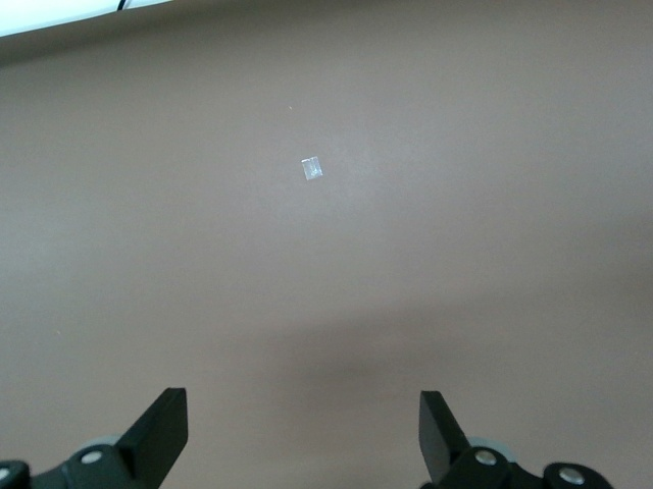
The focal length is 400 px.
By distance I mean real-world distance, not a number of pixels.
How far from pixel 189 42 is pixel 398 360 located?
0.549 m

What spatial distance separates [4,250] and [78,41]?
0.338 m

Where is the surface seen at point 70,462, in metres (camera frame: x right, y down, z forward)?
(-0.067, 0.055, 0.101)

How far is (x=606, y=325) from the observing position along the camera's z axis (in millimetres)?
545

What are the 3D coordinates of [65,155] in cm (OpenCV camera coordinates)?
(-39.7, -14.1, 59.0)

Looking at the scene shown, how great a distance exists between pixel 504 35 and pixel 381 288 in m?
0.385

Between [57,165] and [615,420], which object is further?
[57,165]

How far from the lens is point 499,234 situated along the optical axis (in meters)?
0.549

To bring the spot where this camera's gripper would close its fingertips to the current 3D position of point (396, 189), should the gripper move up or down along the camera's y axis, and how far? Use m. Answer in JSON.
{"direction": "up", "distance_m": 0.145}

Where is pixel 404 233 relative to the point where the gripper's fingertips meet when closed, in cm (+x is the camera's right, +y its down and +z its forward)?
(11.6, -8.4, 39.5)

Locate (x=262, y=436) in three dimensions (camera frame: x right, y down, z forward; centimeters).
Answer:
(-10.1, 28.5, 59.6)

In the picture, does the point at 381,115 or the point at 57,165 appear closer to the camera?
the point at 381,115

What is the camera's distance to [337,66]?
550 mm

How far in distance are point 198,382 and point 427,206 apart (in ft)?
1.406

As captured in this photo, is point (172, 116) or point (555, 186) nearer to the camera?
point (555, 186)

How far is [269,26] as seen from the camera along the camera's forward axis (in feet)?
1.816

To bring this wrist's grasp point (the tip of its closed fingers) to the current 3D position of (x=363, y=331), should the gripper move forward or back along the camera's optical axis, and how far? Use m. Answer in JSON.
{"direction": "forward", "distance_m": 0.409}

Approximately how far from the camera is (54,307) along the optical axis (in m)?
0.609

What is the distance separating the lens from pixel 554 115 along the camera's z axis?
532 mm

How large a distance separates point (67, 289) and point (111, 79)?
32.4 centimetres

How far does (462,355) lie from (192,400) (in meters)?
0.410

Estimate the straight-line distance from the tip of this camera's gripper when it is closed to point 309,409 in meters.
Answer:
0.458

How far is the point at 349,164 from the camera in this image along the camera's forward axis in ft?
1.832

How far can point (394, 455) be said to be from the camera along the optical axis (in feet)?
1.905

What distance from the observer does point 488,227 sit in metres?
0.549
